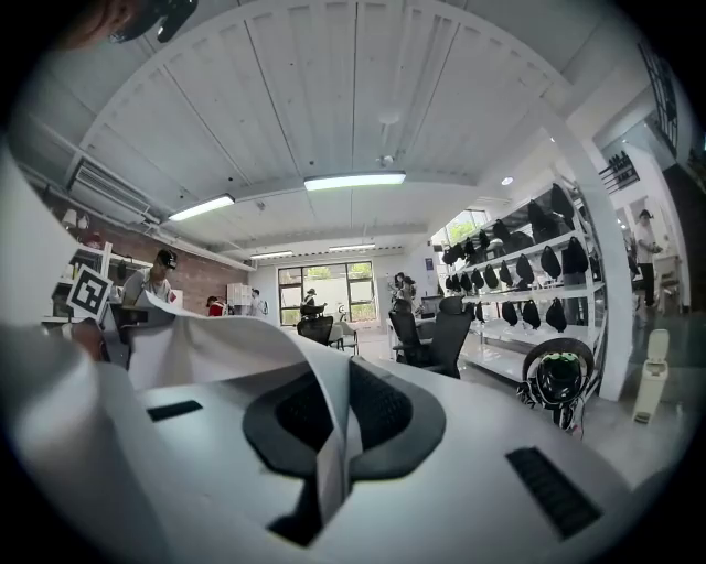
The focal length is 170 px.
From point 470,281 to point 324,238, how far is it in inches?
120.74

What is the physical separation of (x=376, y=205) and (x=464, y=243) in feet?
5.499

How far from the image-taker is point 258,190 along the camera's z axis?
1965 mm

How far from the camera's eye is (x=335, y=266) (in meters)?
5.174

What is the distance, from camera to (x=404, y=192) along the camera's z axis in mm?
2544

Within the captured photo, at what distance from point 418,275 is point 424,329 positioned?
3.318 metres

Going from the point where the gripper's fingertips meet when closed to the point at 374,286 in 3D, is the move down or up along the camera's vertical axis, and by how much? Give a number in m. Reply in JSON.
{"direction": "down", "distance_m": 0.300}

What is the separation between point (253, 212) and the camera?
8.661 feet

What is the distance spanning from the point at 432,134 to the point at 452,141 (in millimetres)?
295

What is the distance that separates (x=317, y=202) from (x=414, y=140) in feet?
5.746

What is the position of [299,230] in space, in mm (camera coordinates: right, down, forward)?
(-1197, -1032, 3662)

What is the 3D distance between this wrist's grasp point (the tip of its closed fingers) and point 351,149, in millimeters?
2175

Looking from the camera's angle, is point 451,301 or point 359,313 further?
point 359,313

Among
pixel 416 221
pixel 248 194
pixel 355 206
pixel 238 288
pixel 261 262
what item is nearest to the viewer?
pixel 248 194

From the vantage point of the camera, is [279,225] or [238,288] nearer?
[279,225]

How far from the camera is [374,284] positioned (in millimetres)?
5109

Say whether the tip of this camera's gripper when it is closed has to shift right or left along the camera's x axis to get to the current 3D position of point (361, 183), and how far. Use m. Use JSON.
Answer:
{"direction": "right", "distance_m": 0.119}

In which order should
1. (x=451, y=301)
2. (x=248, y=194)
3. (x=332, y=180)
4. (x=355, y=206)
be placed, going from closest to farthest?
1. (x=451, y=301)
2. (x=332, y=180)
3. (x=248, y=194)
4. (x=355, y=206)

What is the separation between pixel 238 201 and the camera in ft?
6.354

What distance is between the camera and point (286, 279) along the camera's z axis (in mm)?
5125

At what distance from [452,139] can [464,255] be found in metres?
1.483

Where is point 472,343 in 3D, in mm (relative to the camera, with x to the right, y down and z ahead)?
(2111, 1182, 2412)

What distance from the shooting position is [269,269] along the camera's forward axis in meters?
5.061

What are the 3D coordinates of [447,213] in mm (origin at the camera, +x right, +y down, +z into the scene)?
(2046, -1338, 3154)

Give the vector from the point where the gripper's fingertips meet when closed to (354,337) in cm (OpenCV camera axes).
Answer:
(6.1, 105.8, 275.5)

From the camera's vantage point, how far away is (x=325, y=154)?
67.14 inches

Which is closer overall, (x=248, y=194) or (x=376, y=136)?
(x=376, y=136)
